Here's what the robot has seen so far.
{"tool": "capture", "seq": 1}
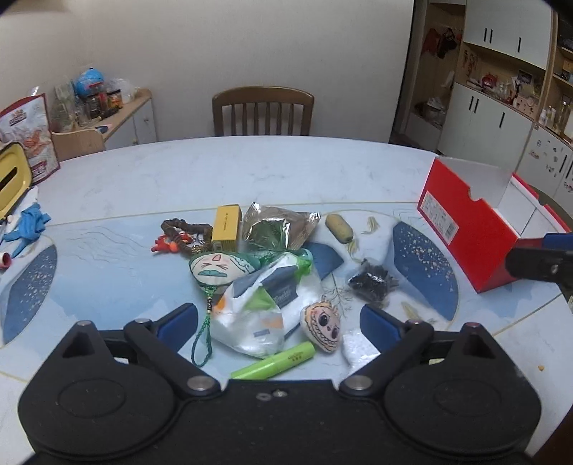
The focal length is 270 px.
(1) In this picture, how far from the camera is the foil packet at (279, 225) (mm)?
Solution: 325 millimetres
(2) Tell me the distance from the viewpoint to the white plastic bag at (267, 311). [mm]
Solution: 238 millimetres
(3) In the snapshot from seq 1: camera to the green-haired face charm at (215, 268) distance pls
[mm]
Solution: 265 millimetres
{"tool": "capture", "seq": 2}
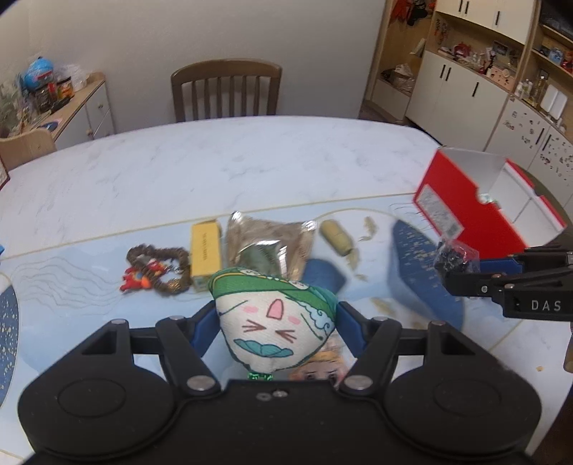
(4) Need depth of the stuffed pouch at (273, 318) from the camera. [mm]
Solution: 127 millimetres
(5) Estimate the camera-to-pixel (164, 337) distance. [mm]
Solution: 82 millimetres
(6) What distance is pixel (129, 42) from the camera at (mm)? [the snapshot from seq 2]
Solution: 710 millimetres
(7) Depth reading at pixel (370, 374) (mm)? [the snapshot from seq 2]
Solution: 63 millimetres
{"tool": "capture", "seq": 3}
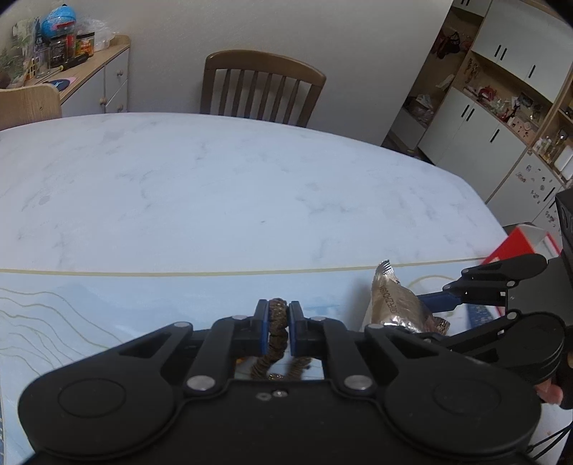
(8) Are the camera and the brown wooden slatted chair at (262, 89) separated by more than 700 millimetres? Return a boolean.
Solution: True
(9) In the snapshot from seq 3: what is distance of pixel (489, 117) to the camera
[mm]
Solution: 1558 millimetres
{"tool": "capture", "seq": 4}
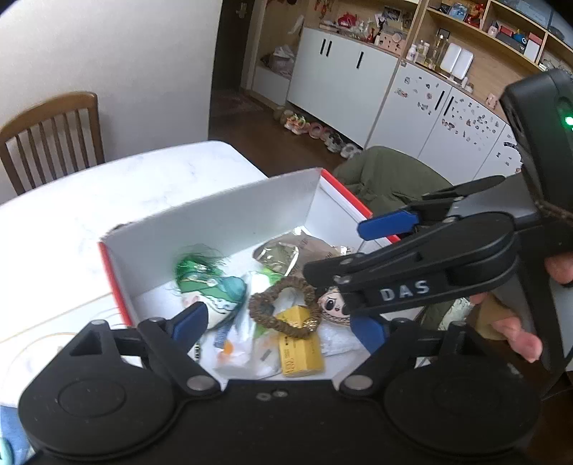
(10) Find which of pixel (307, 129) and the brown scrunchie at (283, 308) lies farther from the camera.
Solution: Pixel (307, 129)
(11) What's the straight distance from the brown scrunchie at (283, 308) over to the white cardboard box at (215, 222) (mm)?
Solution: 121 millimetres
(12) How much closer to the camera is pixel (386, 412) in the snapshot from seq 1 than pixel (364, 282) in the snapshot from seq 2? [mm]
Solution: 253 millimetres
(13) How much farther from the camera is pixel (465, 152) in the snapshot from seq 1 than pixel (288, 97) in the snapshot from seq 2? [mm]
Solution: 791 millimetres
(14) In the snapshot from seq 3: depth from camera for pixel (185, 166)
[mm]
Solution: 311 millimetres
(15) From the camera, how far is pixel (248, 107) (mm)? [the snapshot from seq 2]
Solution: 1077 millimetres
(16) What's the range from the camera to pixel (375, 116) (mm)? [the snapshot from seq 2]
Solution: 2619 millimetres
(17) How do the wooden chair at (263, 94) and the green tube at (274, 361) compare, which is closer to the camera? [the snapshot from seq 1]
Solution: The green tube
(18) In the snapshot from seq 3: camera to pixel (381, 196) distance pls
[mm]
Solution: 396 millimetres
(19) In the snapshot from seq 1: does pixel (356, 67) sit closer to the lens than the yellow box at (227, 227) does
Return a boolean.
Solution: False
